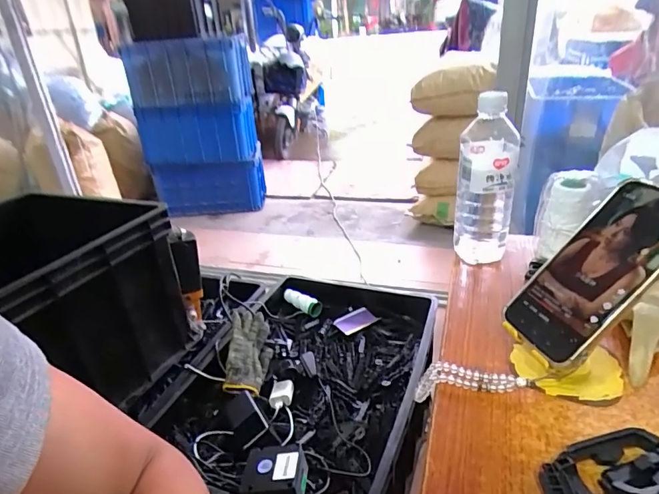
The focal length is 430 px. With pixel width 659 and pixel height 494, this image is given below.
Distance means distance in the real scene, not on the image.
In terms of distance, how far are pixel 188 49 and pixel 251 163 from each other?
0.680m

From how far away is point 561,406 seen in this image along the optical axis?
0.364 m

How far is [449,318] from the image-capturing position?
1.602 feet

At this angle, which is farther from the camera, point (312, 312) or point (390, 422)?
point (312, 312)

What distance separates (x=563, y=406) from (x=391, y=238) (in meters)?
1.678

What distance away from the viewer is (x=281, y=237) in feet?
6.809

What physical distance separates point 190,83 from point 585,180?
2061 millimetres

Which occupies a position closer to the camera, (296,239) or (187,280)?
(187,280)

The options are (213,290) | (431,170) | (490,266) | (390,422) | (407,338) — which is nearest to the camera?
(490,266)

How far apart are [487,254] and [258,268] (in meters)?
1.355

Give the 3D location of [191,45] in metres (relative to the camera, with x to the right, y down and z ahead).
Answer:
(-0.746, -1.089, 2.351)

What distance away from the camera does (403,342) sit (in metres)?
0.962

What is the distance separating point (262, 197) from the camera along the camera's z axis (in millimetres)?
2508

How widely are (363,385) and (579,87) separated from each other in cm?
183.7

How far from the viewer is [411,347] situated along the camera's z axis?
0.936 m

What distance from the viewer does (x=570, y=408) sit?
361 mm

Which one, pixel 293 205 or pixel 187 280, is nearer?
pixel 187 280

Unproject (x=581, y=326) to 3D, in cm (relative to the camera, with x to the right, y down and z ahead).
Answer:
(20.4, 6.4, 35.0)

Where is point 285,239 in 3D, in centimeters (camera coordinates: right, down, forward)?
(-21.2, -3.3, 207.2)

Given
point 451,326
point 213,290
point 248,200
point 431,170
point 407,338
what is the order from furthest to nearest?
point 248,200 → point 431,170 → point 213,290 → point 407,338 → point 451,326

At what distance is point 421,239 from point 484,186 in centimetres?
157.1

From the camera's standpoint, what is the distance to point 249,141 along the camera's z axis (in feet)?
7.654

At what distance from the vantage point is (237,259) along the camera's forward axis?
1.901 m
